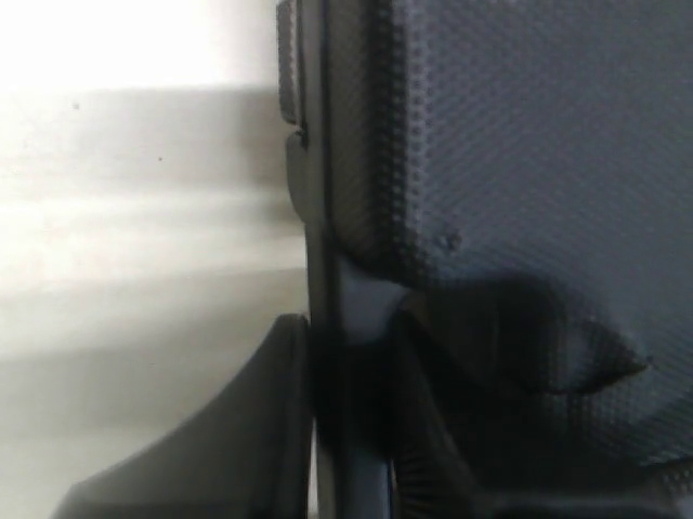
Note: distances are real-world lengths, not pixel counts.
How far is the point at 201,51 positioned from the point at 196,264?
0.061 meters

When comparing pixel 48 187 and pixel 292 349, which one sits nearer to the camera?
pixel 292 349

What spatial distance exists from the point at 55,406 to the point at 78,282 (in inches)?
1.43

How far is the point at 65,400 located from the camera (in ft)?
0.505

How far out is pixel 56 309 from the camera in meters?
0.150

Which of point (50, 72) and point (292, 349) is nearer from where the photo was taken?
point (292, 349)

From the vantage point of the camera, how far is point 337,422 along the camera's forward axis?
0.103 meters

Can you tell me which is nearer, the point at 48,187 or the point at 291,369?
the point at 291,369

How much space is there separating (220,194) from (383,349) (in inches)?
3.17

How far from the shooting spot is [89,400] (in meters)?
0.156

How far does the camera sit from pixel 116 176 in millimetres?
149

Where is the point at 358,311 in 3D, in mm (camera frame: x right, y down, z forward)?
(3, 14, 100)

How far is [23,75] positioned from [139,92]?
0.092 ft

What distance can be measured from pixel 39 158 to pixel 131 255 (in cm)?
3.5

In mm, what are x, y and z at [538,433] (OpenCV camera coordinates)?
(25, 25, 68)

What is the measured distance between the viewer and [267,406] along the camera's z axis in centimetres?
7.8

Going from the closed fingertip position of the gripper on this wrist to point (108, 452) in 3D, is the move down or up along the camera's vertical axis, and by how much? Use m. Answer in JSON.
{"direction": "down", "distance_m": 0.032}

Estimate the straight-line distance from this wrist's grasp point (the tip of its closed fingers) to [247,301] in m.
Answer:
0.056

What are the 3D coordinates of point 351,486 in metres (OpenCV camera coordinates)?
(0.001, 0.049, 0.105)

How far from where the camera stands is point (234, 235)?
0.527 feet

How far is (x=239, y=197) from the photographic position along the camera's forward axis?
159 mm

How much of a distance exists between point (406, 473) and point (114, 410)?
0.110 metres

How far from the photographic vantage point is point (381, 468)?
0.106 meters

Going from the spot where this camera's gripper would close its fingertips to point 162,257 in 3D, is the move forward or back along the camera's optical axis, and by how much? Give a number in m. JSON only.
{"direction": "forward", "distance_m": 0.036}

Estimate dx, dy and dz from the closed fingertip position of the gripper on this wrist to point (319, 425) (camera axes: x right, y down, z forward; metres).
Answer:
(-0.007, 0.006, -0.013)
